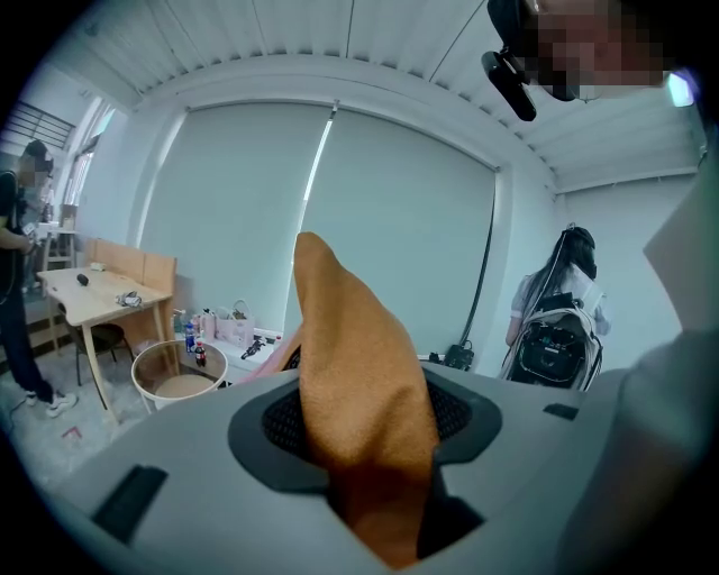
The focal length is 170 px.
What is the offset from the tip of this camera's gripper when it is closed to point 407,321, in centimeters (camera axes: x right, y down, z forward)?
(40.4, 27.6, 133.4)

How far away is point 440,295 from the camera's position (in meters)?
1.463

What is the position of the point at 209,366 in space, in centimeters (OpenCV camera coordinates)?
(-103.2, 56.5, 86.8)

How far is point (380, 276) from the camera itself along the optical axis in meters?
1.341

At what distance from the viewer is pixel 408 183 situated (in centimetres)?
126.3

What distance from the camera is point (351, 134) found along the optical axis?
113.3 centimetres

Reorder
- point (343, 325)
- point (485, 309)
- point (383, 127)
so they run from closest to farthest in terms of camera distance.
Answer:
point (343, 325) < point (383, 127) < point (485, 309)

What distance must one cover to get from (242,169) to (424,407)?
1.720m

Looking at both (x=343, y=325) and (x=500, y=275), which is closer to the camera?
(x=343, y=325)

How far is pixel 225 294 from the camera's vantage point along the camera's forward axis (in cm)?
119.0

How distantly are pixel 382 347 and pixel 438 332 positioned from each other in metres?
1.675

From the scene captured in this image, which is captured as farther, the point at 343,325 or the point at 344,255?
the point at 344,255

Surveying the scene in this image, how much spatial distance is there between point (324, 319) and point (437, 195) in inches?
63.49

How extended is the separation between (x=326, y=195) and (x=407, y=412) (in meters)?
1.371

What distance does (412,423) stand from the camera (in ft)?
0.236

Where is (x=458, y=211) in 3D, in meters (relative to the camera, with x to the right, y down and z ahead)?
(0.905, -0.669, 1.365)

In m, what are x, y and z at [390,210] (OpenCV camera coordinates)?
(0.239, -0.587, 1.276)

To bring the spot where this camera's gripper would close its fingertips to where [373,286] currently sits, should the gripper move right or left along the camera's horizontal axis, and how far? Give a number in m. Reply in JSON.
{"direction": "right", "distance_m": 0.097}

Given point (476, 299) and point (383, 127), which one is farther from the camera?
point (476, 299)

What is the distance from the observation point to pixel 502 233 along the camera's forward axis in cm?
131.1

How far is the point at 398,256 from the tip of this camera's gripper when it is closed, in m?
1.296

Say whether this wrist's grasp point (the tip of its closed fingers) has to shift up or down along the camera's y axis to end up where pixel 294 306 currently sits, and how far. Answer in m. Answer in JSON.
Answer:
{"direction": "down", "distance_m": 0.112}

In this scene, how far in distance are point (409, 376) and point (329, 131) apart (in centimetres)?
167.9

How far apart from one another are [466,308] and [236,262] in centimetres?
212.4

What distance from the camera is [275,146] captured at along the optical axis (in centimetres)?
107.4

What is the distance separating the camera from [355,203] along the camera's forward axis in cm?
123.1

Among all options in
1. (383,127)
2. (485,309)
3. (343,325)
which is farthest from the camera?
(485,309)
